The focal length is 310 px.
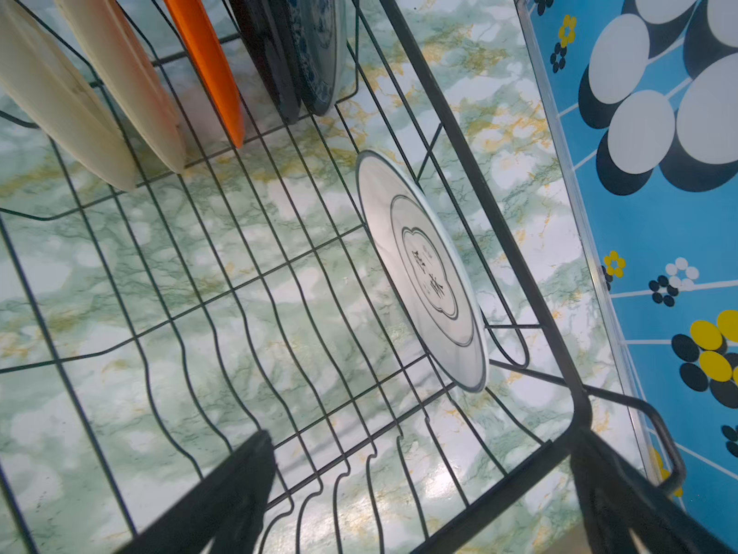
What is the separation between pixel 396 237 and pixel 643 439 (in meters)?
0.363

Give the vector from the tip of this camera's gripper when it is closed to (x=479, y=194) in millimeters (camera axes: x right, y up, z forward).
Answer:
(49, 93, 75)

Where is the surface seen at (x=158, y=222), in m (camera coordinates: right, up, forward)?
(-0.195, 0.049, 0.324)

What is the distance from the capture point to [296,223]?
1.068ft

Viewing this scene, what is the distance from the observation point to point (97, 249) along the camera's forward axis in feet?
1.046

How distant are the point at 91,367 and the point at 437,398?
1.019 feet

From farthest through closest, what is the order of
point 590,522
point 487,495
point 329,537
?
point 329,537, point 487,495, point 590,522

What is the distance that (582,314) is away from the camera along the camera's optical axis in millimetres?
327

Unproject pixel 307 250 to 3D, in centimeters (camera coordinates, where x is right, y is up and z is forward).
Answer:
(-5.8, 2.5, 32.3)

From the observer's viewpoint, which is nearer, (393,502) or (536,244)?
(393,502)

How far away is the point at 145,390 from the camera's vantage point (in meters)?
0.306

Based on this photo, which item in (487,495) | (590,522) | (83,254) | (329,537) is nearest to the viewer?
(590,522)

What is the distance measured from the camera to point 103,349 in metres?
0.310

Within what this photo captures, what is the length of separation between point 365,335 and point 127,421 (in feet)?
0.697

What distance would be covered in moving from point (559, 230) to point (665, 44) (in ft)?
0.616

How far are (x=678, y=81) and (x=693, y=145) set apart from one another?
0.060 metres

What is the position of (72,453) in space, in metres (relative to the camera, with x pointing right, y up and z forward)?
(-0.242, -0.136, 0.300)

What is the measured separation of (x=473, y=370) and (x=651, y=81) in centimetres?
33.7

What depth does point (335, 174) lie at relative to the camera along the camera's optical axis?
33.3 cm

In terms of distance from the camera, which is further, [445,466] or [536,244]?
[536,244]

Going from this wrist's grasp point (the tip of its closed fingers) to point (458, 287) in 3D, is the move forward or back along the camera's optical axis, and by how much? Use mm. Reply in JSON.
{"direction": "forward", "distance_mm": 67}

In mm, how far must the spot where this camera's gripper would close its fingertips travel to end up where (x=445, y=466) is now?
251

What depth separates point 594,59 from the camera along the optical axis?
1.084 ft

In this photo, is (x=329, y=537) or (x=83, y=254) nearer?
(x=329, y=537)

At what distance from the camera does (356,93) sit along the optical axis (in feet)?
1.143

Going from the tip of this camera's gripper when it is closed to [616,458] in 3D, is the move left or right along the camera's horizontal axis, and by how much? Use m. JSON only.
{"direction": "right", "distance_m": 0.046}

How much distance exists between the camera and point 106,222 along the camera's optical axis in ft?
1.061
